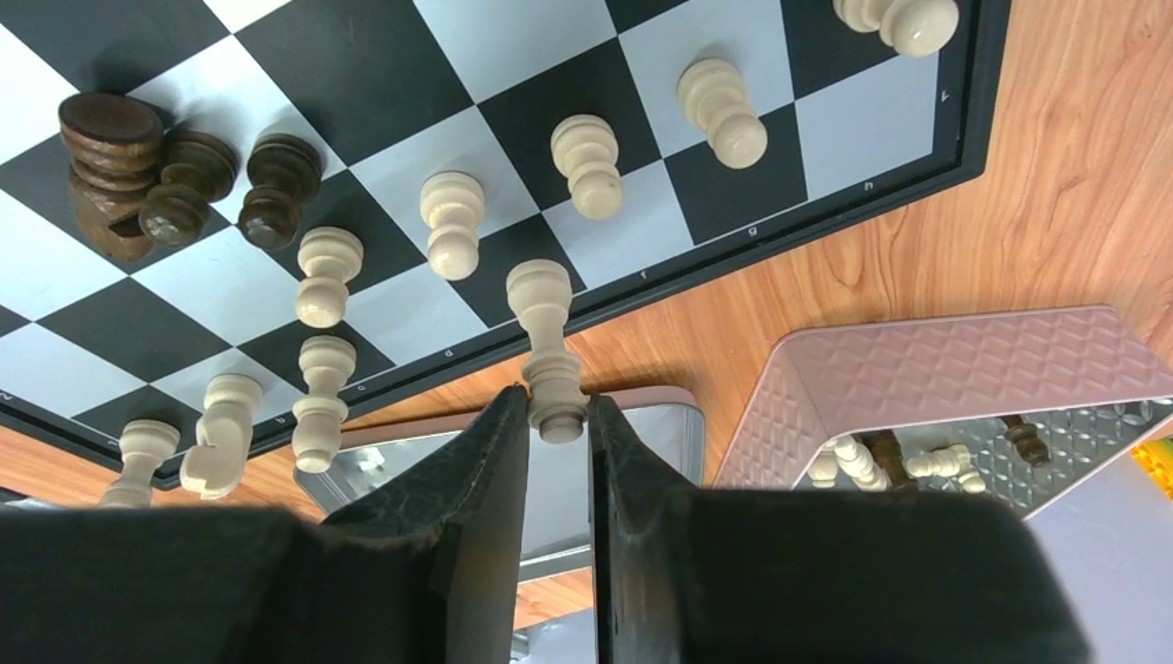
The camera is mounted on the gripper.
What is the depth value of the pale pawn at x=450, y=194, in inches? It's 5.8 inches away.
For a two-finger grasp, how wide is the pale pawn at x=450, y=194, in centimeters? It's about 1.2 centimeters across.
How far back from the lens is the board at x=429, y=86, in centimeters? Approximately 13.3 centimeters.
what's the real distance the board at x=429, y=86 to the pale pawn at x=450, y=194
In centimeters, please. I get 2.5 centimeters.
